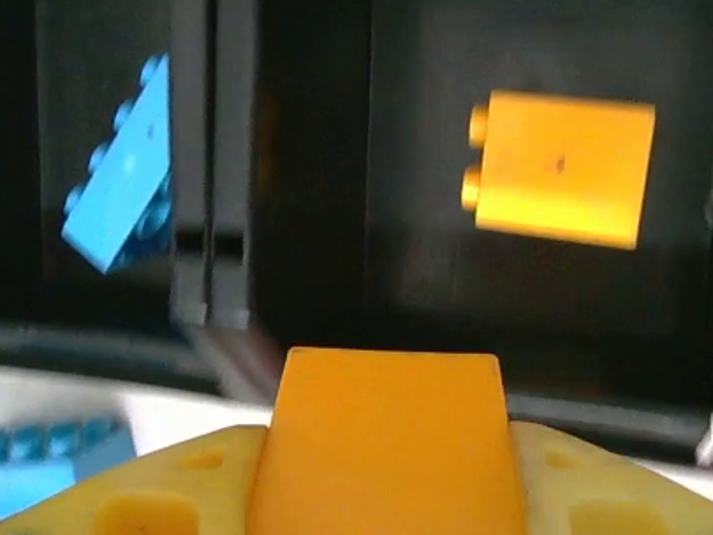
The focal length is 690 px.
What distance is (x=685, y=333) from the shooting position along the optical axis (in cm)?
18.7

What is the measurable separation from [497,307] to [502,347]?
0.053 feet

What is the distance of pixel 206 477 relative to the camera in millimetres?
79

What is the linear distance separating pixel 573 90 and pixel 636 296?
60 mm

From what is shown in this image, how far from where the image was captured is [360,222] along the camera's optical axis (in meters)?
0.21

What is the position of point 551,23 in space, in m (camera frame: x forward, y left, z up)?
(0.184, -0.054, 0.067)

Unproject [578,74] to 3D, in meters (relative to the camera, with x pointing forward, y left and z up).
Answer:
(0.185, -0.061, 0.053)

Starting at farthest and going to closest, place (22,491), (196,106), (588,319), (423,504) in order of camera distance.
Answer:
(22,491)
(588,319)
(196,106)
(423,504)

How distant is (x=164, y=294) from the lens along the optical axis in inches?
9.36

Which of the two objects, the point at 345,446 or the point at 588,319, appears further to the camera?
the point at 588,319

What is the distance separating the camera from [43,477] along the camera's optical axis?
23.1cm

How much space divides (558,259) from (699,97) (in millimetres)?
57

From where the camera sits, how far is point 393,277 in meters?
0.21

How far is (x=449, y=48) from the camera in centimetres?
19.4

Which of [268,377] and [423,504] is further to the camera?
[268,377]

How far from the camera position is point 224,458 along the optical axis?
84 millimetres

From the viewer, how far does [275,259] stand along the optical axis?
154mm

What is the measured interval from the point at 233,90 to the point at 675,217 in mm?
122

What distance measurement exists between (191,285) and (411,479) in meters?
0.09

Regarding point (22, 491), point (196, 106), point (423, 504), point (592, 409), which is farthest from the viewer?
point (22, 491)

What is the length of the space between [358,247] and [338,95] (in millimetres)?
47

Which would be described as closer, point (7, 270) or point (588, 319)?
point (588, 319)

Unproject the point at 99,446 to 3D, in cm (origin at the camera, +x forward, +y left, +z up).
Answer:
(24.0, 8.7, -6.0)
